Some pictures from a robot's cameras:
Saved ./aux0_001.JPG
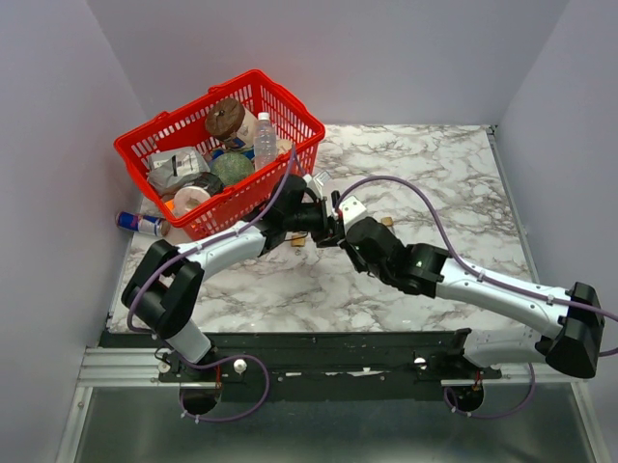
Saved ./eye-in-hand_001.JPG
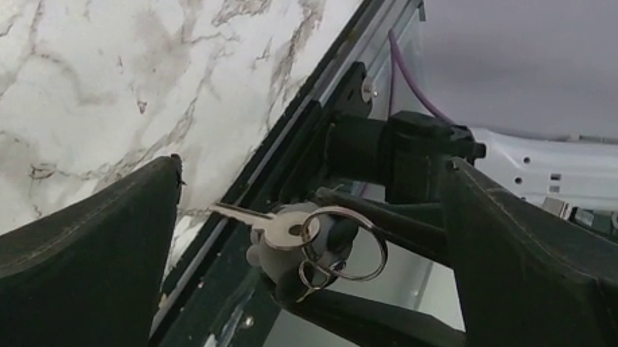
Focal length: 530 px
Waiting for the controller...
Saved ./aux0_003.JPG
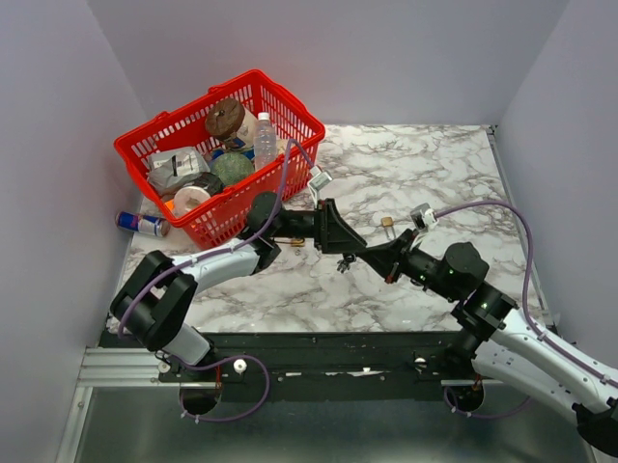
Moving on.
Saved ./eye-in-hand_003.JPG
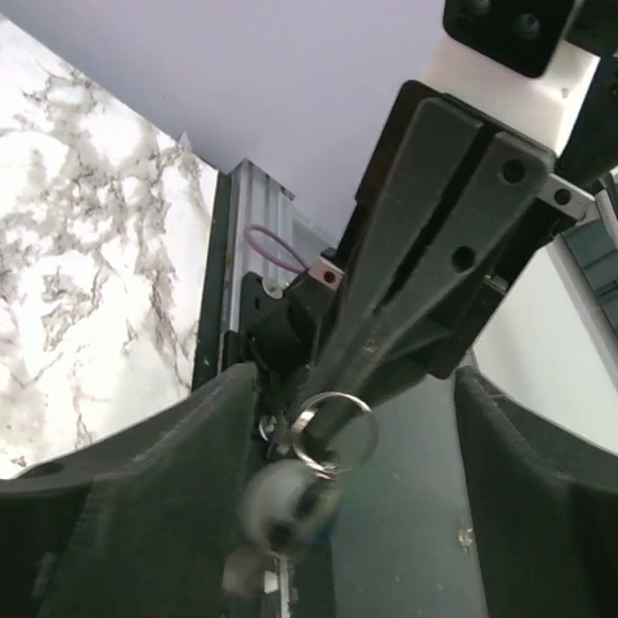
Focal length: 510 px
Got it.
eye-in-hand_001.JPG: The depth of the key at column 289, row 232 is 0.14 m.
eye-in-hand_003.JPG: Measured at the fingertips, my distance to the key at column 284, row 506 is 0.04 m.
